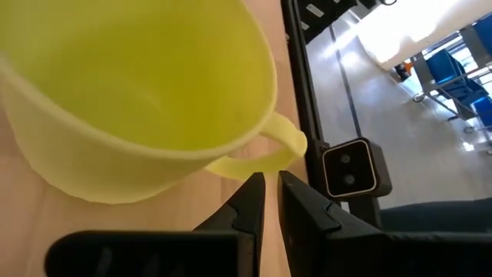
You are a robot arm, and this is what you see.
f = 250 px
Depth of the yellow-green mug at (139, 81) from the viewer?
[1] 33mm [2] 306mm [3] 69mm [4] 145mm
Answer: 4
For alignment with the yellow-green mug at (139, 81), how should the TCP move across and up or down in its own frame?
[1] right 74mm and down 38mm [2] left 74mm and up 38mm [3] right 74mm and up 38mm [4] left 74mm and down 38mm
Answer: 2
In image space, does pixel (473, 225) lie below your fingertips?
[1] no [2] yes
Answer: 2
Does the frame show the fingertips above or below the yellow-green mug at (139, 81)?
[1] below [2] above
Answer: 1
